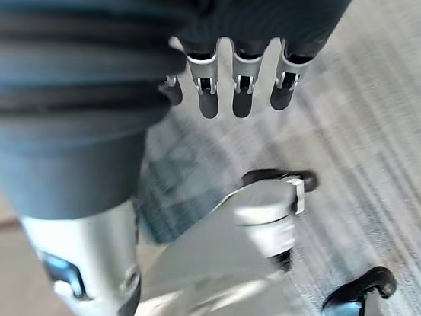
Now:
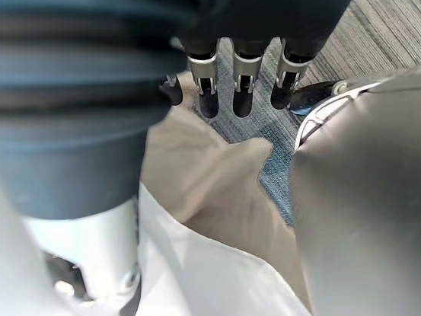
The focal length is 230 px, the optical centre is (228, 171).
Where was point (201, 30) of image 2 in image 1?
on the gripper
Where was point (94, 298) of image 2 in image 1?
on the gripper
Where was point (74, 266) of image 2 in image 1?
on the gripper
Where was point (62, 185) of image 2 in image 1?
on the gripper
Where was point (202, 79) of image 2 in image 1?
on the gripper
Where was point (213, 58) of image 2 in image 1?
on the gripper
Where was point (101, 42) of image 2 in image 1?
on the gripper
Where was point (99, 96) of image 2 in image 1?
on the gripper
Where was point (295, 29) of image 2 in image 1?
on the gripper
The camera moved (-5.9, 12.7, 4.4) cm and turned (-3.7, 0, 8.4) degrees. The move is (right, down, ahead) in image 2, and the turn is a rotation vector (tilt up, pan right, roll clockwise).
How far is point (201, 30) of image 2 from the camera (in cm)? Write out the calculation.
Match in image 1: it moves with the camera, so can't triangulate
Depth: about 6.2 cm
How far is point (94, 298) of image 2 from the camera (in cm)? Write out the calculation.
Match in image 1: it moves with the camera, so can't triangulate
Depth: about 6.4 cm
